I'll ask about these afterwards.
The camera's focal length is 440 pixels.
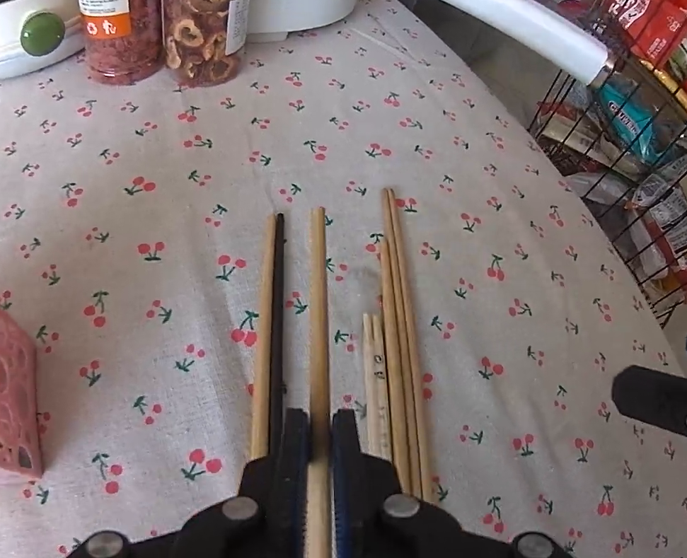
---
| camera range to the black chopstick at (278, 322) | 19.8 centimeters |
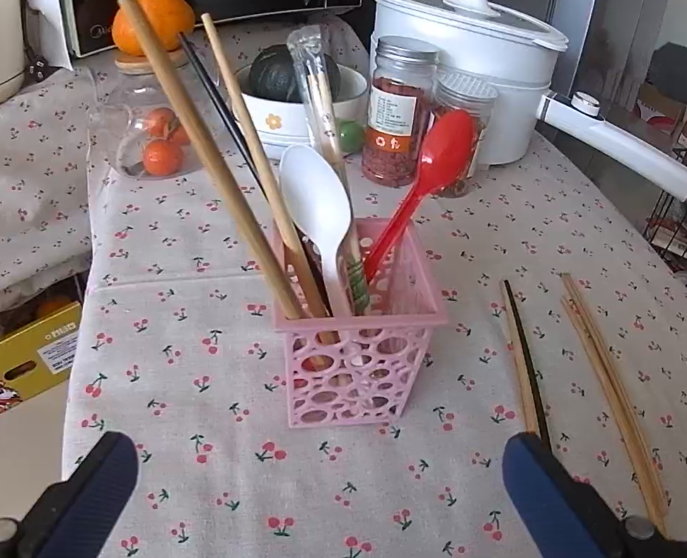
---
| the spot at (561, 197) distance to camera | 47.0 centimeters |
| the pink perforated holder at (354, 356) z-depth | 20.1 centimeters |
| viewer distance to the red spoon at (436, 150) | 21.0 centimeters |
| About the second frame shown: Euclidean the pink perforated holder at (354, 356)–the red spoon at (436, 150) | 10.9 centimeters |
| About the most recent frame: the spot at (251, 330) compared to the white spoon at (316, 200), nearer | the white spoon at (316, 200) |
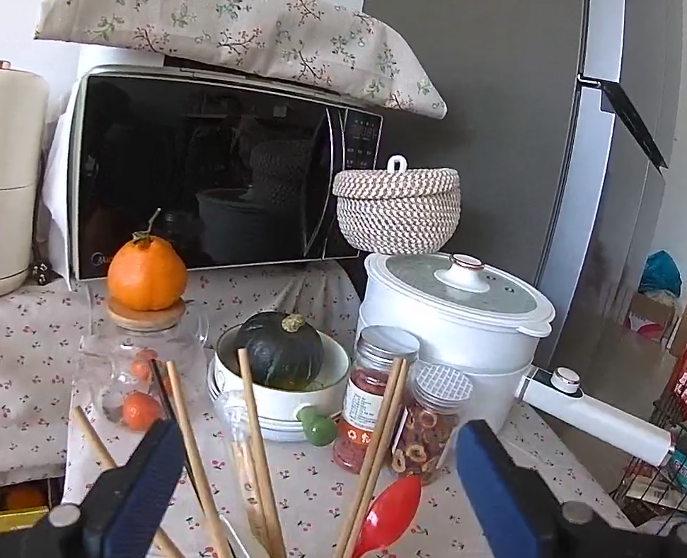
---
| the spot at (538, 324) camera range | 41.3 centimeters |
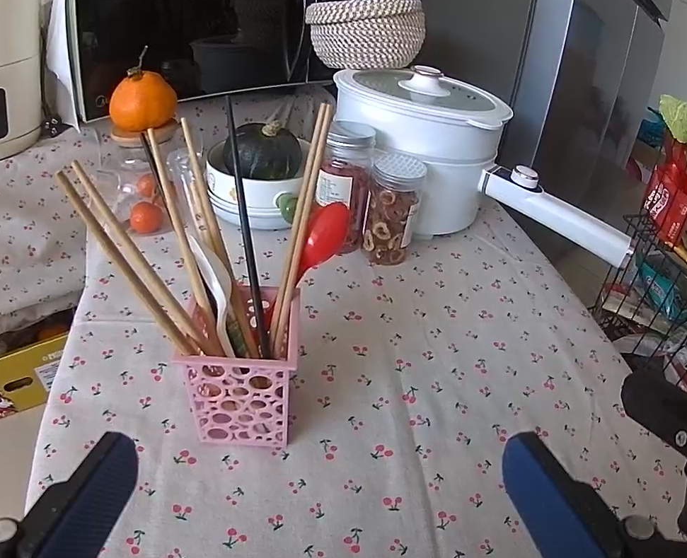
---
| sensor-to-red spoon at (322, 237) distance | 28.4 centimeters |
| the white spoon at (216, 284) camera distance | 28.1 centimeters |
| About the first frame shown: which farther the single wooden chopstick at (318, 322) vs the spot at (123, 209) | the spot at (123, 209) |
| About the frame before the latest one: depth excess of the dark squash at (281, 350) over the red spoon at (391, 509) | 23.8 centimeters |
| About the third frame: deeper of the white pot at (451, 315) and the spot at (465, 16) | the spot at (465, 16) |
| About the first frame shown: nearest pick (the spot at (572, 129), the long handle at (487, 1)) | the long handle at (487, 1) |
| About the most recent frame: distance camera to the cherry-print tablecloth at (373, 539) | 25.7 centimeters |
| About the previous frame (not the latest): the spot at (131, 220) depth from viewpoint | 46.2 centimeters |
